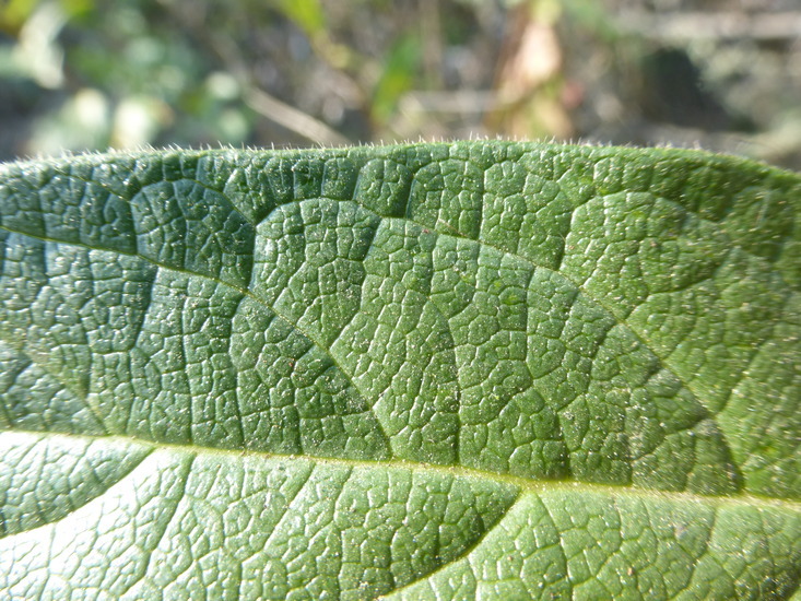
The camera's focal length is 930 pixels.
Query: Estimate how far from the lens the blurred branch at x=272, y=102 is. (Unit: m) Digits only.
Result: 0.339
